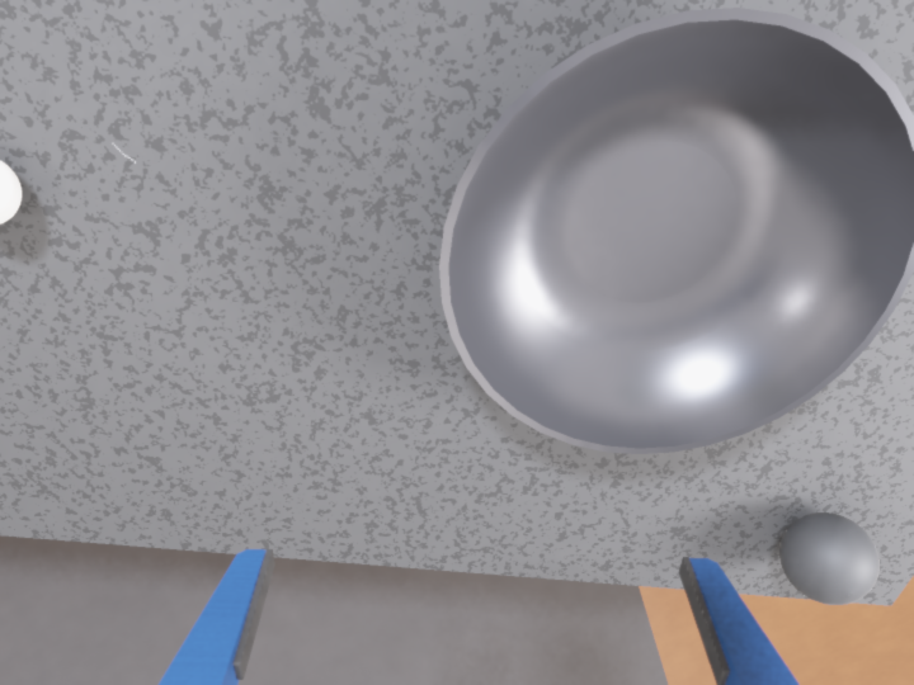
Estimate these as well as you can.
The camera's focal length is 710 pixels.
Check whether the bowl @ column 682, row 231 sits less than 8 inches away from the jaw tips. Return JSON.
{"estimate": true}
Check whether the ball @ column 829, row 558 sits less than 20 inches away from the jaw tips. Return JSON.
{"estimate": true}
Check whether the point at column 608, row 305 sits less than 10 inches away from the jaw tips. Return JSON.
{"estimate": true}
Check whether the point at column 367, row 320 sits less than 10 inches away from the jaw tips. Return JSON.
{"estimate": true}
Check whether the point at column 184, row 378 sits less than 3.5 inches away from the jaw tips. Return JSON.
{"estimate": false}
